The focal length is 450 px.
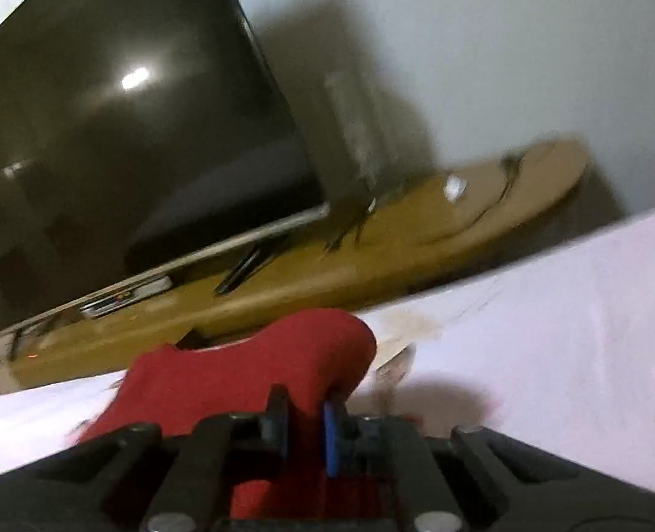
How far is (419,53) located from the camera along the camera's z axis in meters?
0.916

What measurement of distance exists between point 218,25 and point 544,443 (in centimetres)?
77.0

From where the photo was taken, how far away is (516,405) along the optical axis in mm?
218

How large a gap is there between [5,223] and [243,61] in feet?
2.412

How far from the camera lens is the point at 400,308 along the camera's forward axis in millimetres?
357

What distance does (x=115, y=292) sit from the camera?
962 millimetres

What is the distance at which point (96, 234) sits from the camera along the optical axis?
901mm

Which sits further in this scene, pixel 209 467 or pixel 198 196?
pixel 198 196

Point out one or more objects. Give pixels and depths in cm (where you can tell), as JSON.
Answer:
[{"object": "large dark television", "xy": [106, 144], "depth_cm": 80.7}, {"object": "red garment", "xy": [258, 368]}]

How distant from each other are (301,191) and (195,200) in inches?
8.29

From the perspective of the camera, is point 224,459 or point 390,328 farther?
point 390,328

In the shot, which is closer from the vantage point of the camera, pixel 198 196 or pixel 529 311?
pixel 529 311

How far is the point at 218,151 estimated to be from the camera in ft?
2.600

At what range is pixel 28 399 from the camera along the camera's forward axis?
47.0 centimetres

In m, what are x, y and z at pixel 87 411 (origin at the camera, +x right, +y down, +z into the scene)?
(-0.238, 0.144, 0.386)

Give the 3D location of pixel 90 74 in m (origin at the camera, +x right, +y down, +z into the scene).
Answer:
(-0.462, -0.388, 0.745)

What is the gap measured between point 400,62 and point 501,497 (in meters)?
1.012

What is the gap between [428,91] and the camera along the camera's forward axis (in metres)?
0.950
